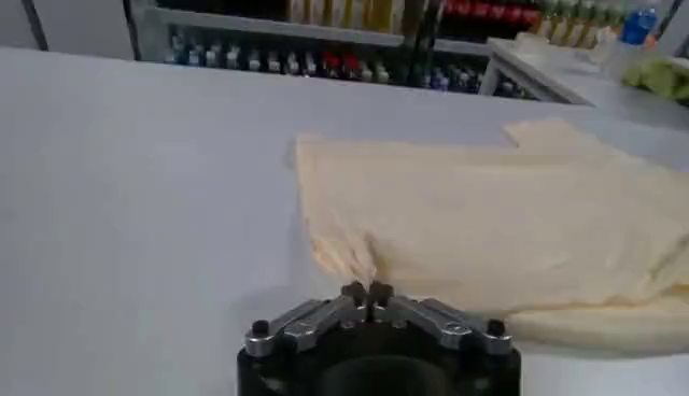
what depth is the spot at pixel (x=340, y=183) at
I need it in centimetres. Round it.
39 centimeters
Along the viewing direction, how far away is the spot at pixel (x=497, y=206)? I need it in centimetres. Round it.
40 centimeters
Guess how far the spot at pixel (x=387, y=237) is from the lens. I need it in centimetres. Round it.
33 centimeters
